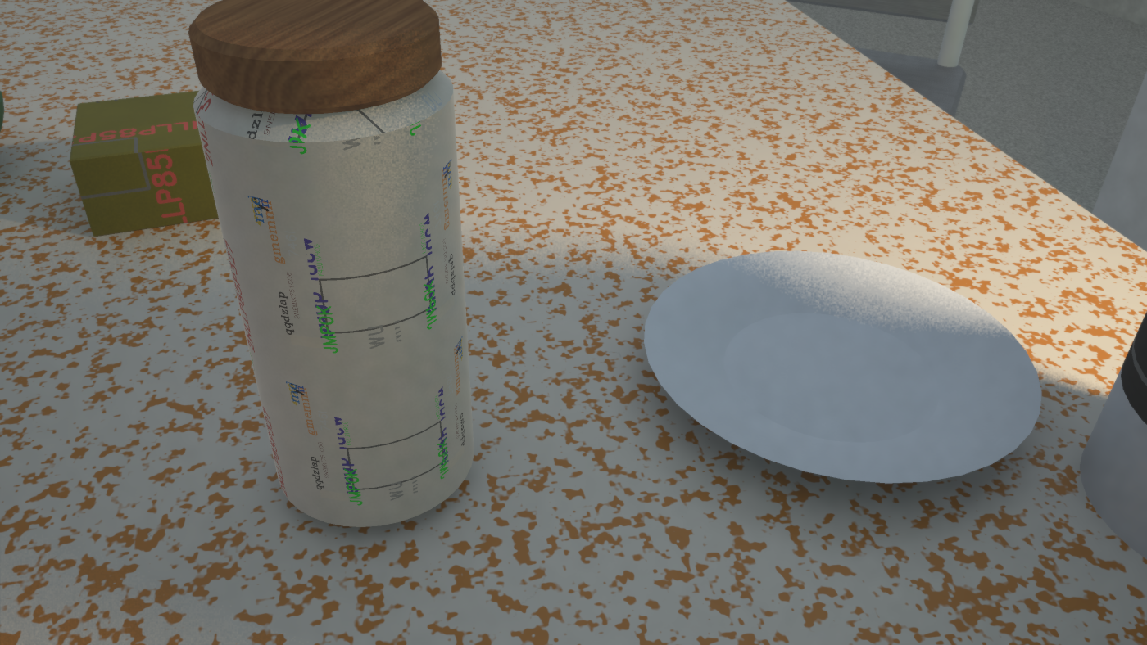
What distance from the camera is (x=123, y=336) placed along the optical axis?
370mm

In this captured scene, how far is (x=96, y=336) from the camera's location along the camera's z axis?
369 millimetres

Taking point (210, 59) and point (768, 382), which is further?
point (768, 382)

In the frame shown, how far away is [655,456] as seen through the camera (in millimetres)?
317

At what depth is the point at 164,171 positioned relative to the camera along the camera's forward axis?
43.1cm

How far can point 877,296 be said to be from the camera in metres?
0.386

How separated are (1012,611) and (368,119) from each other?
227mm

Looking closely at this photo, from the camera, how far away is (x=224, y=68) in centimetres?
20.5

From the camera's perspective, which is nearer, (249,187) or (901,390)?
(249,187)

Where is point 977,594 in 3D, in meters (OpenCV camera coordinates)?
(0.121, 0.081, 0.271)

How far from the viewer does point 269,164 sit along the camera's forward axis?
21.2 cm

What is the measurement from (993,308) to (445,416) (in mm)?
259

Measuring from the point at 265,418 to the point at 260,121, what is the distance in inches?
4.02

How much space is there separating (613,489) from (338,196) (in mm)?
141

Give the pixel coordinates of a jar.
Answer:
(343, 245)

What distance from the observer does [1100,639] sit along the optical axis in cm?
25.8

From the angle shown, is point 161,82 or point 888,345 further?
point 161,82

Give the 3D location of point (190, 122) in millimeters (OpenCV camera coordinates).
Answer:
(-191, -100, 451)
